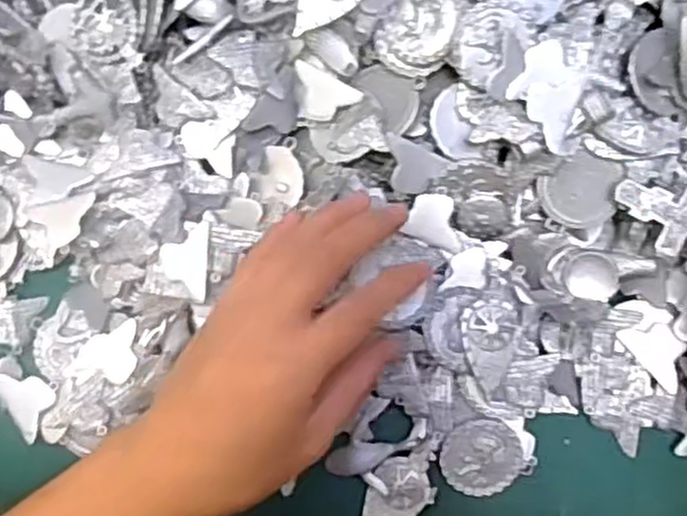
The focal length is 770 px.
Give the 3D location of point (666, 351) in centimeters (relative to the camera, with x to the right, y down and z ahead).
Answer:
(15.0, 4.4, 36.0)

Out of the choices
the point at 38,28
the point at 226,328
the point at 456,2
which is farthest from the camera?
the point at 38,28

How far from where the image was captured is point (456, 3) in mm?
339

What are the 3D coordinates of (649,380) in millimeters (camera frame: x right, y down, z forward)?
(143, 57, 361)

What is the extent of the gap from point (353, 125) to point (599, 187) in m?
0.118

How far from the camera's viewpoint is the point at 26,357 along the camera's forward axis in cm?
38.2

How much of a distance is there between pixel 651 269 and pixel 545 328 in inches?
2.21

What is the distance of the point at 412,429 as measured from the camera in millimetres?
363

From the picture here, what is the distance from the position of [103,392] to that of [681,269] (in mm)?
281

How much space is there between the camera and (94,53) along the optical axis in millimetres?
368

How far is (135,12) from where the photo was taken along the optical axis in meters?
0.366

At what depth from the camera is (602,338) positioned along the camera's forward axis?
1.193ft

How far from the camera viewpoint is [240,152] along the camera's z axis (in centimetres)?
37.0

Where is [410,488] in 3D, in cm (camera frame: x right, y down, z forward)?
(3.1, 10.6, 35.3)

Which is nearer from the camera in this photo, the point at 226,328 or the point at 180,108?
the point at 226,328

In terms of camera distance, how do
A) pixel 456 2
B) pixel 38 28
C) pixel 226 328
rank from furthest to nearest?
1. pixel 38 28
2. pixel 456 2
3. pixel 226 328

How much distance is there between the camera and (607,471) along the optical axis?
0.362 m

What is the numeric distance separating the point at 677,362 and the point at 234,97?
0.243 meters

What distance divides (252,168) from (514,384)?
0.159 m

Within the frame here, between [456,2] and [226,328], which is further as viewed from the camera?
[456,2]

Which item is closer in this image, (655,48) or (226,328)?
(226,328)

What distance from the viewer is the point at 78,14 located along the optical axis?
0.368 metres

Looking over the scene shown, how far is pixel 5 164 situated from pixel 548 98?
0.258 meters
